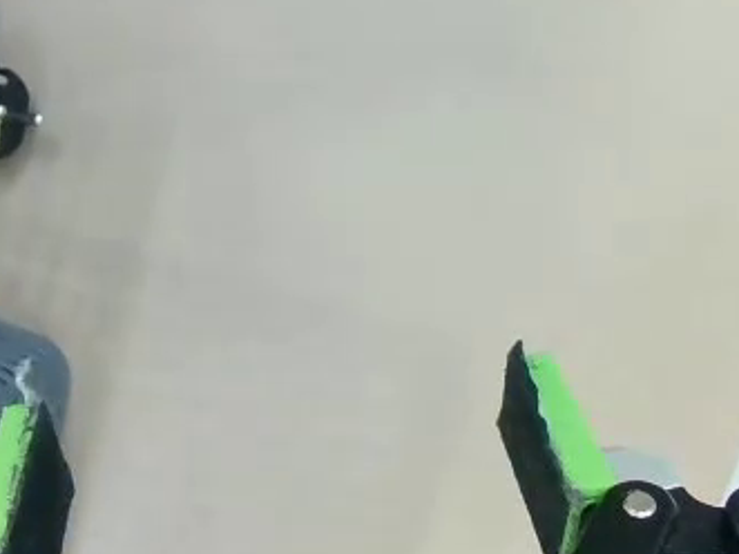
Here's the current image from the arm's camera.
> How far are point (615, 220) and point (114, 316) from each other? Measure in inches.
8.4 in.
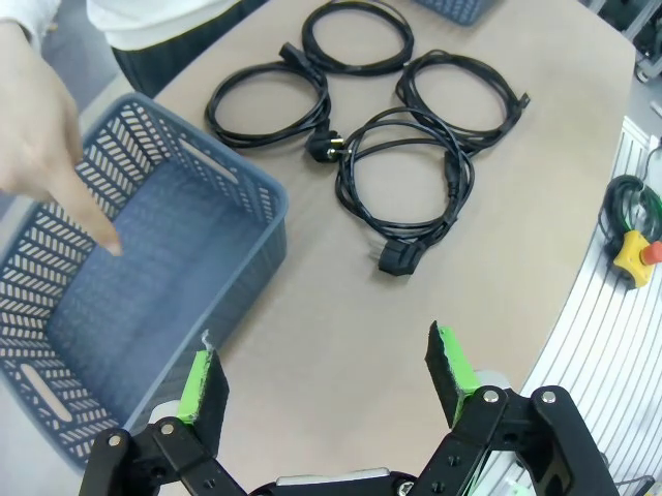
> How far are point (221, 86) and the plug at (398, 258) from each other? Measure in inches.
12.6 in.
